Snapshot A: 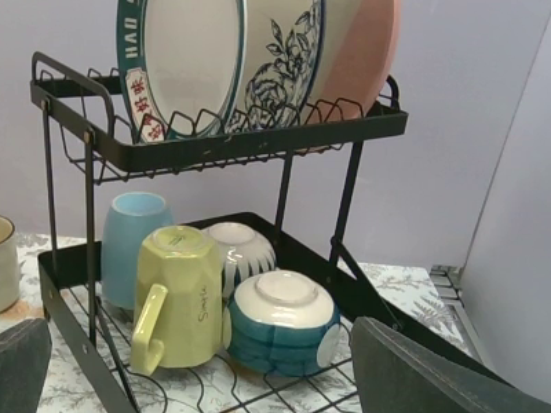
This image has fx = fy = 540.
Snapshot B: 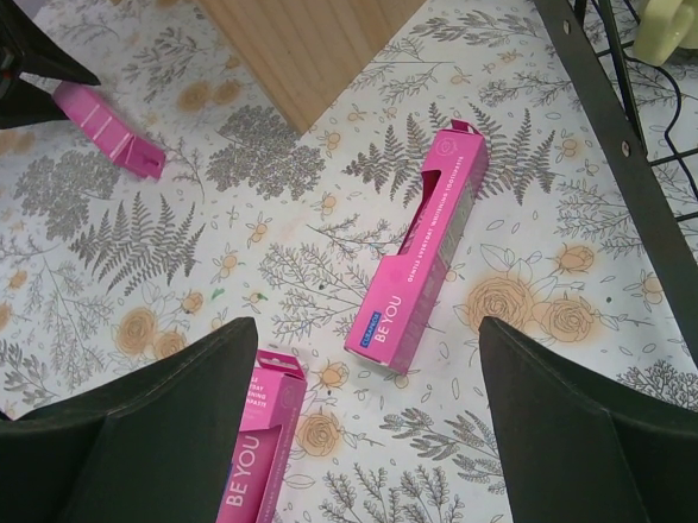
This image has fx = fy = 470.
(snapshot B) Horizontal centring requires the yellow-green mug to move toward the left.
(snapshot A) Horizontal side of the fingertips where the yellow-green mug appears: left
